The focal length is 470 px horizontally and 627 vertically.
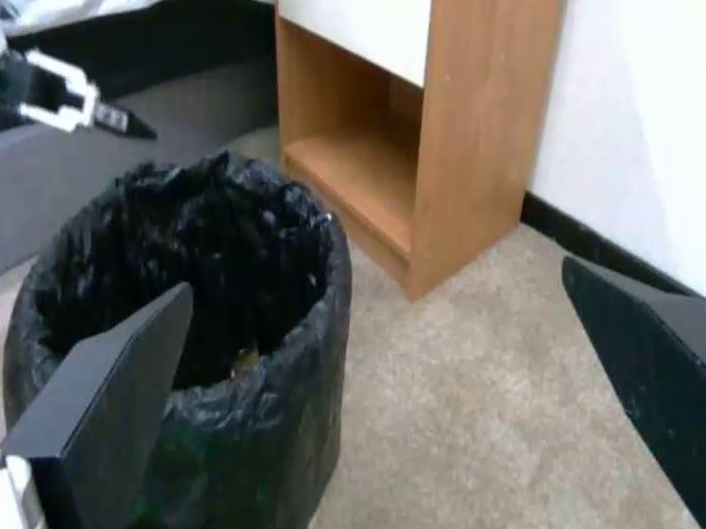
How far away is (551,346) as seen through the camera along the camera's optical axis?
0.72m

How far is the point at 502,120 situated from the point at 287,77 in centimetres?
41.2

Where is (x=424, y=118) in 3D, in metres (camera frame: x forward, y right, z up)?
(0.643, 0.099, 0.153)

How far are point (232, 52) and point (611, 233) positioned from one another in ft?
2.46

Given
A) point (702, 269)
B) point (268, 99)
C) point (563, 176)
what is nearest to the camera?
point (702, 269)

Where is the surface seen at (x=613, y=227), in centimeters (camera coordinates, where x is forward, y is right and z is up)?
(80.8, 44.9, 4.9)

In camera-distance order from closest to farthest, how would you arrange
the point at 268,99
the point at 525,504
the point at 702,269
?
the point at 525,504 → the point at 702,269 → the point at 268,99

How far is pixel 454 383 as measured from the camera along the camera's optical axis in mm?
670

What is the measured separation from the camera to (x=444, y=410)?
64.1 cm

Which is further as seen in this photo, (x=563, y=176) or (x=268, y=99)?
(x=268, y=99)

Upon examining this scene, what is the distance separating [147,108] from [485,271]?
2.217 ft

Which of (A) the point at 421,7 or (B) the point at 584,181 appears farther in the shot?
(B) the point at 584,181

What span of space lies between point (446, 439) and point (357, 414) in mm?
117

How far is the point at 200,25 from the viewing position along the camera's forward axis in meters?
0.85

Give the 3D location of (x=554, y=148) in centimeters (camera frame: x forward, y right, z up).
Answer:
(85.2, 36.8, 16.0)

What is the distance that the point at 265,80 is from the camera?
1.09 meters

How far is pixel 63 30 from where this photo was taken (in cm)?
68.8

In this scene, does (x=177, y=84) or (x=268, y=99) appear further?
(x=268, y=99)

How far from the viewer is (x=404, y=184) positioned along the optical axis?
88.3cm

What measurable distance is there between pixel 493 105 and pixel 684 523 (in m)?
0.47

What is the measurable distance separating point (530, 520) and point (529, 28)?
1.719 feet

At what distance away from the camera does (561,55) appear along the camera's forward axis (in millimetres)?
791

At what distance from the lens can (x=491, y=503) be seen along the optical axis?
0.56 meters
